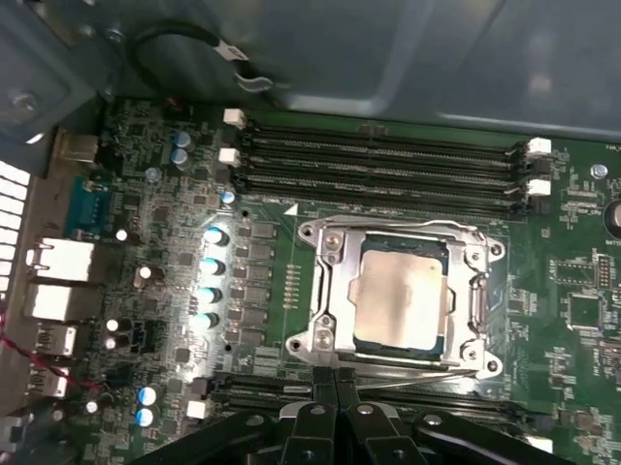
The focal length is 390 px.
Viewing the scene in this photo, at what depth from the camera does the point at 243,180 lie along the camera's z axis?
0.184 meters

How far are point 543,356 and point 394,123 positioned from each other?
0.137 m

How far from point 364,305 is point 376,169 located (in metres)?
0.069

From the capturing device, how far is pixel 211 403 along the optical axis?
0.168 metres

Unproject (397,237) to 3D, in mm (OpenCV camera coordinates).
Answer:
(44, 1, 189)

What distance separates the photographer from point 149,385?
0.591 feet

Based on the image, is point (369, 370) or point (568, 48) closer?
point (568, 48)

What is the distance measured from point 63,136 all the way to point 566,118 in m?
0.236

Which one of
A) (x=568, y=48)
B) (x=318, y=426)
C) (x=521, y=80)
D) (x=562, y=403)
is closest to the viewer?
(x=318, y=426)

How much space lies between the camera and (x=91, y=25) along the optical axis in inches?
5.56

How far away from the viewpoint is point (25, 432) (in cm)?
16.1

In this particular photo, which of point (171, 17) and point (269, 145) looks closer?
point (171, 17)

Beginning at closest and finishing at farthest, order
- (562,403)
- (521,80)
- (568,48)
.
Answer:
(568,48) < (521,80) < (562,403)

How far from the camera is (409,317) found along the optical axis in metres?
0.178

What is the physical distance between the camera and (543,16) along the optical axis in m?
0.124

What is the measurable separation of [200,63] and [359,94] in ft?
0.250

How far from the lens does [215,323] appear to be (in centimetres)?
18.5

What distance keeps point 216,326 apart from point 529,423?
0.147 m

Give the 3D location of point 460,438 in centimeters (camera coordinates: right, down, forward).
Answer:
(3.9, 5.2, 9.8)

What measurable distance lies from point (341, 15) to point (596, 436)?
216 mm

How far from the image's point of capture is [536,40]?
135 millimetres

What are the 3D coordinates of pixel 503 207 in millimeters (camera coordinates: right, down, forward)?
(96, -14, 189)

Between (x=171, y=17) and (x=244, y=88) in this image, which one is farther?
(x=244, y=88)
